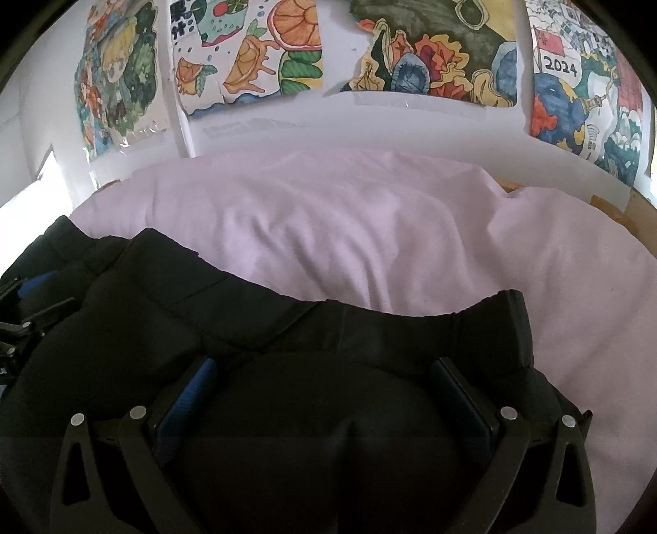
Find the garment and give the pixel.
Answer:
[370,333]

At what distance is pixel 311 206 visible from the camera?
200 mm

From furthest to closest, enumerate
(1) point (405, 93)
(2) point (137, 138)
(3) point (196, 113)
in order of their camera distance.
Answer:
(2) point (137, 138)
(3) point (196, 113)
(1) point (405, 93)

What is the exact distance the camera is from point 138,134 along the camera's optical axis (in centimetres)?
37.4

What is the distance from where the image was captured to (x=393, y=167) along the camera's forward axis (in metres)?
0.23

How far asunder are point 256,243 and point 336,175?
10.6 centimetres

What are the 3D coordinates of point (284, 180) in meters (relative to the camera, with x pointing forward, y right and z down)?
(0.227, -0.039, -0.100)

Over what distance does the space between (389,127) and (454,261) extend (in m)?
0.23

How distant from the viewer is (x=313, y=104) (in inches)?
11.17

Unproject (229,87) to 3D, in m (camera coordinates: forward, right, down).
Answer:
(0.276, -0.145, -0.302)

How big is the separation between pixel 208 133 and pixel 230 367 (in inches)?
16.48

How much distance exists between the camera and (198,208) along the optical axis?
0.20 meters

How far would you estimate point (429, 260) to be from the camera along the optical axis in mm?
161

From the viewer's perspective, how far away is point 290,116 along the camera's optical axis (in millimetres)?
303

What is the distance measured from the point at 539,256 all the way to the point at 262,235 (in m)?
0.21

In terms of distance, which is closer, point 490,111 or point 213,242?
point 213,242

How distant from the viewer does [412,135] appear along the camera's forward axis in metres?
0.28

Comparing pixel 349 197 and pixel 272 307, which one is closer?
pixel 272 307
